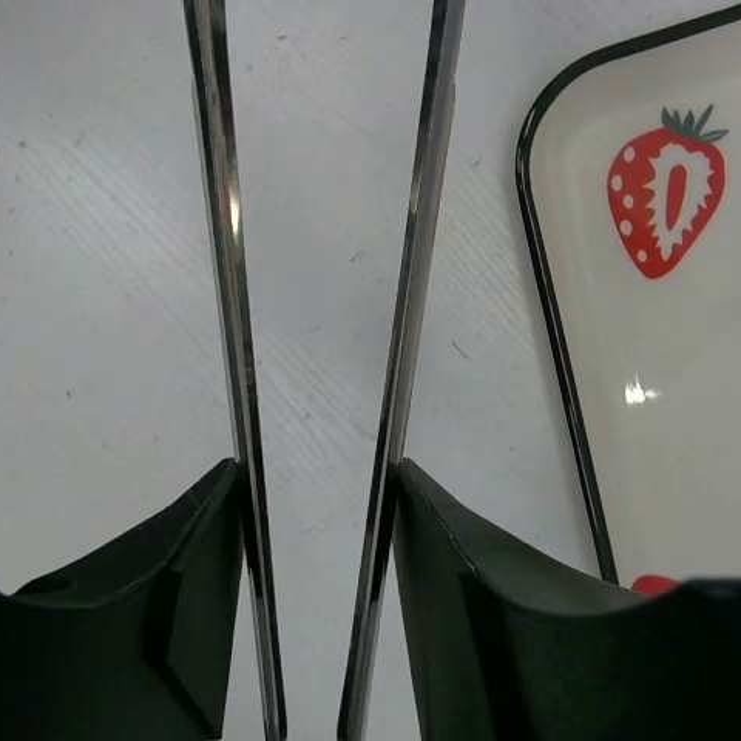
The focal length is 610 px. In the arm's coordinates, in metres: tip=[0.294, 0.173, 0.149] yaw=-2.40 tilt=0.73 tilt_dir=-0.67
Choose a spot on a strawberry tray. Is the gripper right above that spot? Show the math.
Strawberry tray: at (663, 147)
Where the gripper would land: (361, 372)
Gap right in the image ≈ 0.123 m
Gap up in the image ≈ 0.097 m
Image right, in the arm's axes = (cos(yaw), sin(yaw)) = (cos(-2.40), sin(-2.40)) = (-0.737, -0.675)
Image up, in the arm's axes = (-sin(yaw), cos(yaw)) = (0.675, -0.737)
Move = gap right × image right + gap up × image up = 0.123 × (-0.737, -0.675) + 0.097 × (0.675, -0.737) = (-0.025, -0.155) m
Target = tip + move = (0.294, 0.173) + (-0.025, -0.155) = (0.269, 0.018) m
Distance to move = √((-0.025)² + (-0.155)²) = 0.157 m
Lined up (within 0.02 m)? 0.157 ≥ 0.02, so no
